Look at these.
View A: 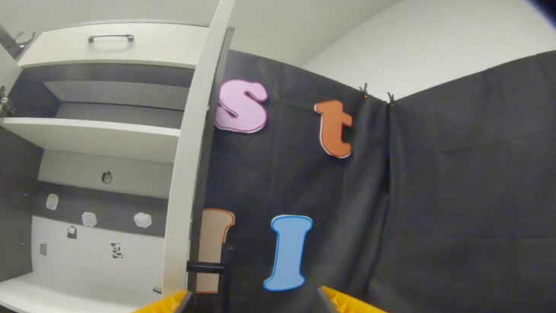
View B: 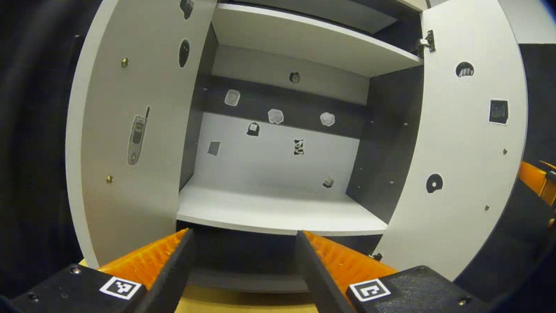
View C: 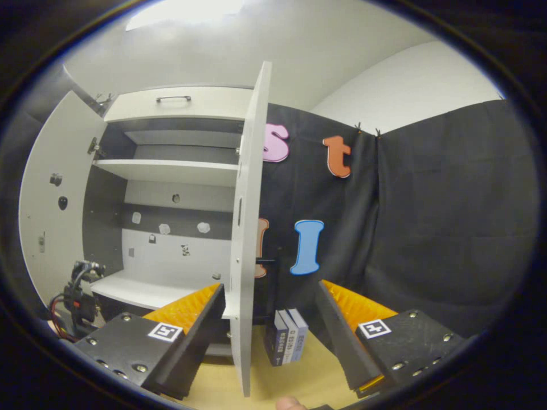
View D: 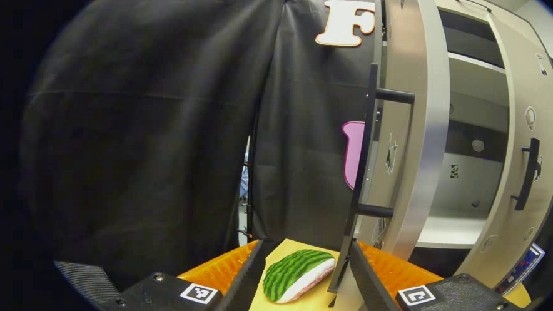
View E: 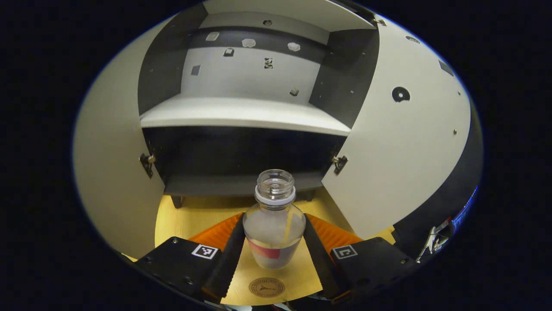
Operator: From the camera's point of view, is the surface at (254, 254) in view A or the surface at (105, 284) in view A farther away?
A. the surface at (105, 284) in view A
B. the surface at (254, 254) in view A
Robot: B.
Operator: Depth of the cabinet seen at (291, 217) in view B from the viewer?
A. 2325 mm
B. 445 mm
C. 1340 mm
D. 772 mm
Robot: B.
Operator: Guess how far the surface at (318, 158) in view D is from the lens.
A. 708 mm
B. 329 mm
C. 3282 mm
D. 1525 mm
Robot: A.
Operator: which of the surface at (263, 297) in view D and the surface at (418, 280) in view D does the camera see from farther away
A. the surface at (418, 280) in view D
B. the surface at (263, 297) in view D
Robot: B.
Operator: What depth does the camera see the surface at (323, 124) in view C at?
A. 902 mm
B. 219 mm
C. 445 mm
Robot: A.
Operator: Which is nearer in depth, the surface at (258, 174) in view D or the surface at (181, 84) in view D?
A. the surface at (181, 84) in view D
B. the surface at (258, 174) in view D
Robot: A.
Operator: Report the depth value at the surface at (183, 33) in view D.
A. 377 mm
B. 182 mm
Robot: A.
